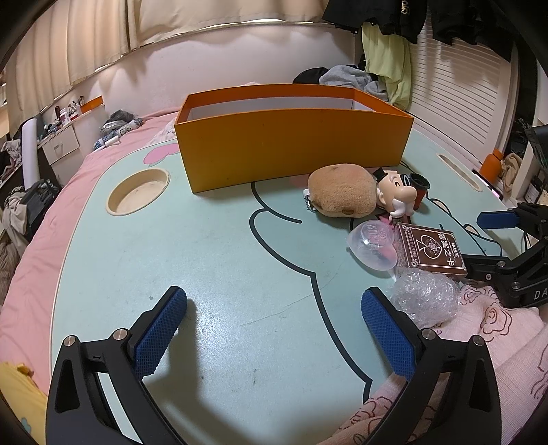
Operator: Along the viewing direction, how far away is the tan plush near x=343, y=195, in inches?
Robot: around 5.4 in
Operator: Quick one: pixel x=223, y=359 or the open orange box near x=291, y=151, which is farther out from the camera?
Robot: the open orange box near x=291, y=151
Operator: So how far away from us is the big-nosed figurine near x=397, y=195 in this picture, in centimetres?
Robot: around 13.6 cm
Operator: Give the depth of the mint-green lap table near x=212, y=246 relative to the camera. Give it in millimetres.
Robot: around 140 mm
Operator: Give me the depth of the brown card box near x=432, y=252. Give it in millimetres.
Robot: around 110 mm
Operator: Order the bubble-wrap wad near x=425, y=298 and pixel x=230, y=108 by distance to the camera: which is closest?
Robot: the bubble-wrap wad near x=425, y=298
